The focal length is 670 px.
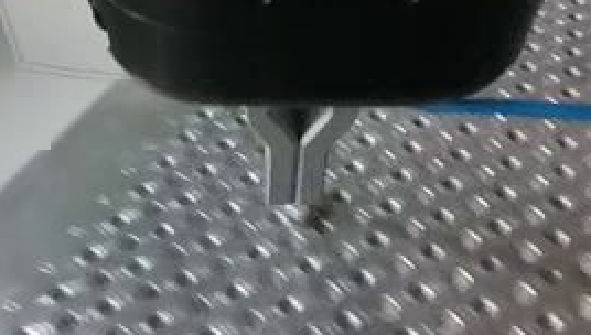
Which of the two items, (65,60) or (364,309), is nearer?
(364,309)

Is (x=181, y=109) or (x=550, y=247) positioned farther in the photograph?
(x=181, y=109)

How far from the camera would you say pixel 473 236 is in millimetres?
255

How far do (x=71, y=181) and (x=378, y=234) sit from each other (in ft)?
0.439

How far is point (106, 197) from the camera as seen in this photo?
279mm

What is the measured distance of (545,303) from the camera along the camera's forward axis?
0.753ft

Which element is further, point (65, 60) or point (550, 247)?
point (65, 60)

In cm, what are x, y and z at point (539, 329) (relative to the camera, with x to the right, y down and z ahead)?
(7.7, 5.1, 22.2)

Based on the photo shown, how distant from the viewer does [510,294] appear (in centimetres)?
23.3

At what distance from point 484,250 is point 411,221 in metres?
0.028

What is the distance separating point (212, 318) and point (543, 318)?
0.354 ft

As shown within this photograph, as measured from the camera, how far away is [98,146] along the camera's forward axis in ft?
1.008

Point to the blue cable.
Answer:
(563, 111)

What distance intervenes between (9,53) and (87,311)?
69.68 inches

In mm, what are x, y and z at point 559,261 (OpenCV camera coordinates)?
(92, 33, 244)

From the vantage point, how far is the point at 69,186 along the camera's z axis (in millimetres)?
286

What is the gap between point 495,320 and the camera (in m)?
0.225

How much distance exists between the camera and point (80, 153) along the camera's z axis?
0.996 feet
